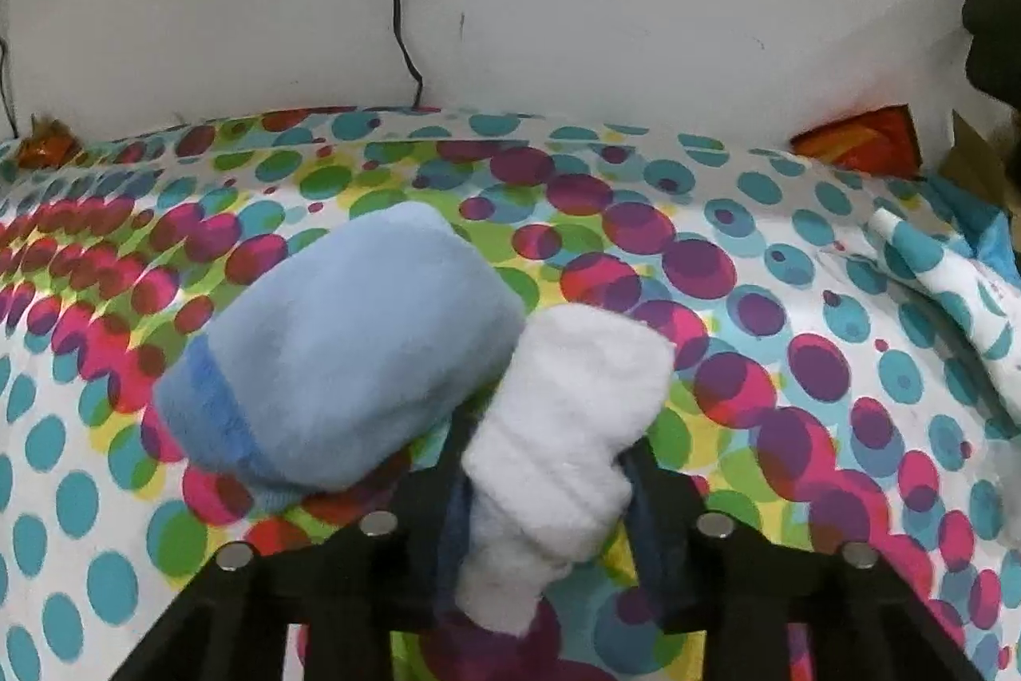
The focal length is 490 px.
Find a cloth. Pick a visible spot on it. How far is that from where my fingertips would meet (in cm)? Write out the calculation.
Where the fingertips would meet: pixel (549, 435), depth ≈ 12.9 cm
Cloth: pixel (583, 388), depth ≈ 9.4 cm
Forward = object depth − fingertip depth = 9.4 − 12.9 = -3.5 cm
Right of the fingertips ≈ 0.6 cm
Down from the fingertips ≈ -2.0 cm
Straight-line distance = √(forward² + right² + down²) = √((-3.5)² + 0.6² + (-2.0)²) = 4.1 cm
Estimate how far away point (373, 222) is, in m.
0.12
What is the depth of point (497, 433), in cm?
9.3
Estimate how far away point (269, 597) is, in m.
0.06
